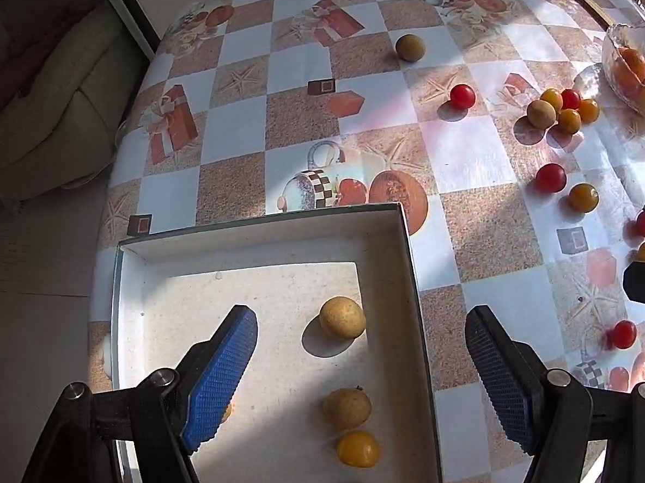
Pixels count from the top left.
**Question:** If you rotated this photo by 180 degrees, would the lone longan located at x=408, y=47 be the lower of the two, compared with the yellow tomato located at x=357, y=449?
**Answer:** Yes

**Question:** If the photo were read like a map with north at the top, which of the lone longan located at x=408, y=47 or the yellow tomato located at x=357, y=449 would be further north?
**Answer:** The lone longan

**Question:** With only the camera's flash lighting them and equally reflective surfaces, which should I tell someone will look dimmer, the lone longan located at x=408, y=47 or the yellow tomato located at x=357, y=449?
**Answer:** The lone longan

**Question:** If the lone longan located at x=408, y=47 and the tan longan located at x=341, y=317 swapped places, would the lone longan located at x=408, y=47 end up farther from the camera than it is now?
**Answer:** No

